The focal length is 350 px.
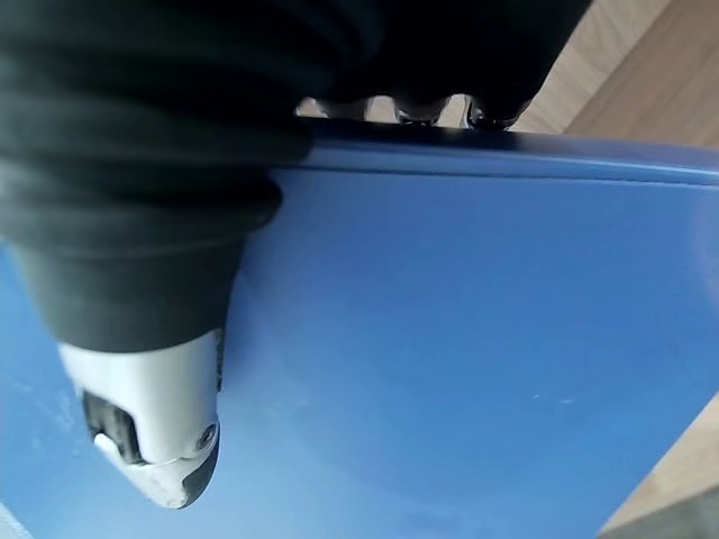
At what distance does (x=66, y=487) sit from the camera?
0.431 feet

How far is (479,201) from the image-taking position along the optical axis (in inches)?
3.40

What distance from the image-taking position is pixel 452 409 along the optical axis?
0.434 feet

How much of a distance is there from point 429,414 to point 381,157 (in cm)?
9.7

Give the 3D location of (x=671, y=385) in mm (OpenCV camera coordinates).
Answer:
(140, 43, 150)

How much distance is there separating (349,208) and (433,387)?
2.85 inches

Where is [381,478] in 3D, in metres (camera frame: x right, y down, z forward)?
(0.017, 0.083, 0.152)

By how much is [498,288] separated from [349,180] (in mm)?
54

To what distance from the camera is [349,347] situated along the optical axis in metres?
0.112

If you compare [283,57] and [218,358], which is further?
[218,358]

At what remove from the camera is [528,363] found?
0.403ft

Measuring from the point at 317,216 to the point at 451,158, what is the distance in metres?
0.034

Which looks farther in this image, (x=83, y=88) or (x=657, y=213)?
(x=657, y=213)

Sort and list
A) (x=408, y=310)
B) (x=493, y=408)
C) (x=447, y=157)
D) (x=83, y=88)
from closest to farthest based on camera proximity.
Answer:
(x=83, y=88)
(x=447, y=157)
(x=408, y=310)
(x=493, y=408)

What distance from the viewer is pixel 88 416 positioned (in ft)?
0.269

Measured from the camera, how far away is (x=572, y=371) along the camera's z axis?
129mm

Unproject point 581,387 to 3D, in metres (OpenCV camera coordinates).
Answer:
(0.092, 0.039, 0.136)

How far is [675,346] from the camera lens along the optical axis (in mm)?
135

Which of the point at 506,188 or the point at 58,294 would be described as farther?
the point at 506,188

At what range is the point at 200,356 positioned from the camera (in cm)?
7.7

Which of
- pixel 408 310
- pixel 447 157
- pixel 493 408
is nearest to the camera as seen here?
pixel 447 157

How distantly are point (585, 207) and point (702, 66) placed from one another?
45.0 cm
